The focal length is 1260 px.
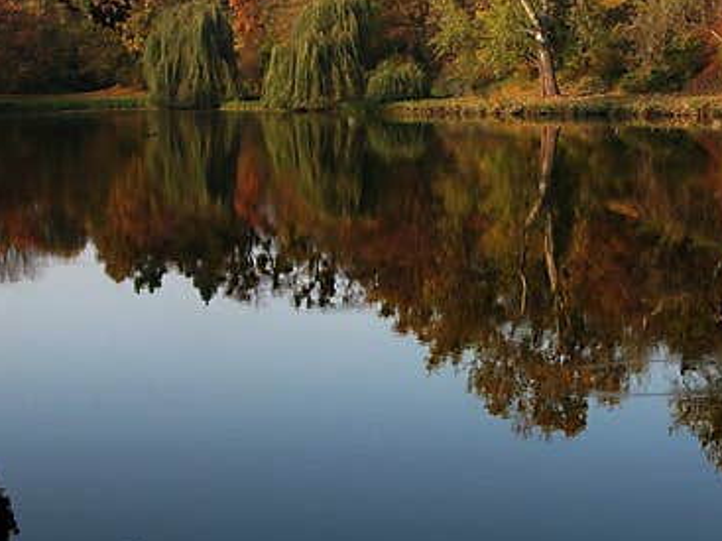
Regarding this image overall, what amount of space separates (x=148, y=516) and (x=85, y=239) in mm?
12632

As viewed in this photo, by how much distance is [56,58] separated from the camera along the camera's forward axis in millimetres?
74289

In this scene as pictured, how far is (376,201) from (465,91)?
34.2m

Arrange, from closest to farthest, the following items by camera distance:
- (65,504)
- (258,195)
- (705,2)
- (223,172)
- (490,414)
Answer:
(65,504) < (490,414) < (258,195) < (223,172) < (705,2)

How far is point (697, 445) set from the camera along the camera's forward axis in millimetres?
7994

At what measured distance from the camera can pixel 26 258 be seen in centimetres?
1785

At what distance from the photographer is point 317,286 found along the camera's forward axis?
14.8 m

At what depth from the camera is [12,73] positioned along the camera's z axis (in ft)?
237

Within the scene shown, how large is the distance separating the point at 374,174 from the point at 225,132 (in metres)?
18.4

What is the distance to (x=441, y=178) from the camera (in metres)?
26.0

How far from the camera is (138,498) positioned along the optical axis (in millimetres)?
7838

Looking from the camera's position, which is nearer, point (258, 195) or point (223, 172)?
point (258, 195)

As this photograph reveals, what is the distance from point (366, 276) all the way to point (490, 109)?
35.4 meters

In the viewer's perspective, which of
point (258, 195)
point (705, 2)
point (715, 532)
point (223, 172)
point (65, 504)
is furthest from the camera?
point (705, 2)

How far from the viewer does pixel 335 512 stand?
7.37m

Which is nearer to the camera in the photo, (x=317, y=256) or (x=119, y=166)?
(x=317, y=256)

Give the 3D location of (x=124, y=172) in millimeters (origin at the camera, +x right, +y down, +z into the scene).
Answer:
(-5359, -2305, 29886)

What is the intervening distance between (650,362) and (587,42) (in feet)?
138

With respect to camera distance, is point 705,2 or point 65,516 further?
point 705,2

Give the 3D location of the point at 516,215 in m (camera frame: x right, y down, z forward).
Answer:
(2.42, -0.85, 19.50)

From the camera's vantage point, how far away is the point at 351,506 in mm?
7450

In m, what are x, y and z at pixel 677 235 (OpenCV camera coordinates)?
(4.26, -0.46, 16.62)

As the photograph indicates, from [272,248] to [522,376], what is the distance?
8.37m
